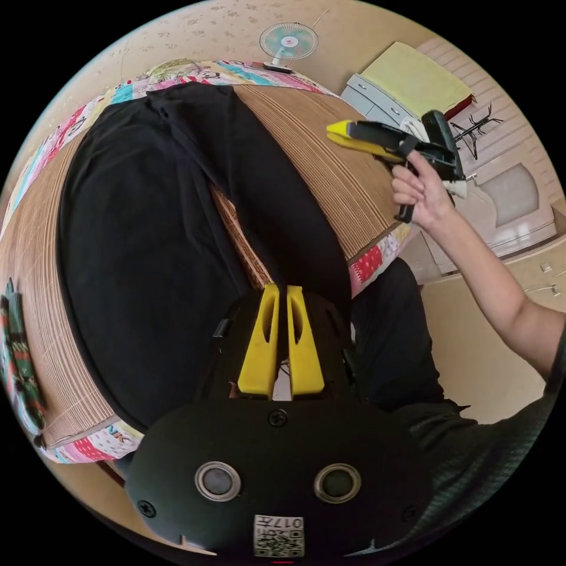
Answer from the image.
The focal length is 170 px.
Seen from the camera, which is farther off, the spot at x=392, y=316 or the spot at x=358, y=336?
spot at x=358, y=336
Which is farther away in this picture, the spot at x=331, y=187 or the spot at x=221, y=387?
spot at x=331, y=187
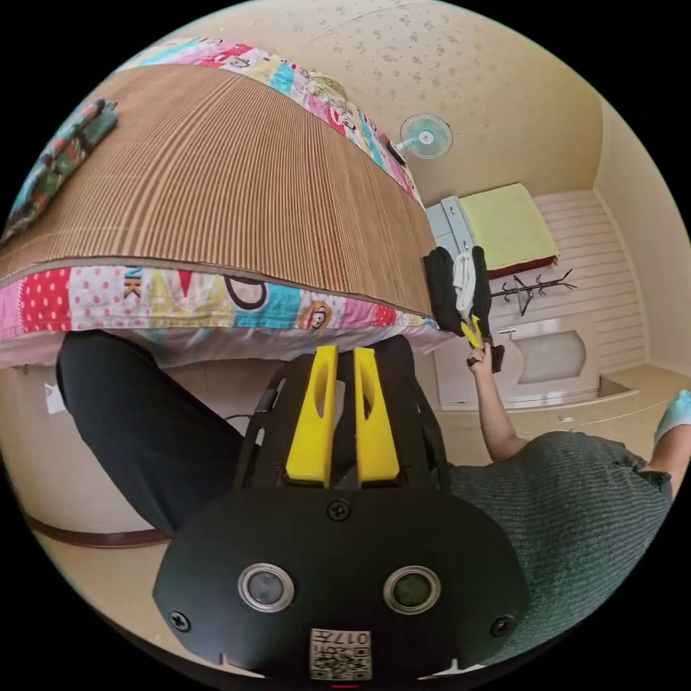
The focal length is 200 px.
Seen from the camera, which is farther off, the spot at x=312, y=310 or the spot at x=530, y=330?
spot at x=530, y=330
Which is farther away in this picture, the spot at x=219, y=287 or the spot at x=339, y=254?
spot at x=339, y=254
